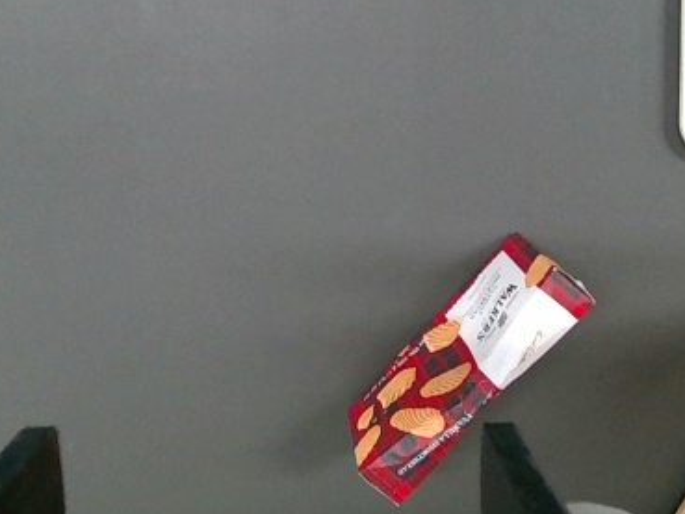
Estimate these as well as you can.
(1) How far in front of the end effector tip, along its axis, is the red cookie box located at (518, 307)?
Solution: 34.6 centimetres ahead.
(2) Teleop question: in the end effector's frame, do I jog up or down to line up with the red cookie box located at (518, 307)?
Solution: It's down in the gripper's frame.
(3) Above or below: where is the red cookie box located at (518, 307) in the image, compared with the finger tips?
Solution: In the image, the red cookie box located at (518, 307) is above the finger tips.
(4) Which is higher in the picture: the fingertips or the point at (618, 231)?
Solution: In the picture, the point at (618, 231) appears higher than the fingertips.
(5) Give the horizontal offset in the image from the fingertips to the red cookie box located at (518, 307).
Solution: Estimate: 15.8 centimetres right.
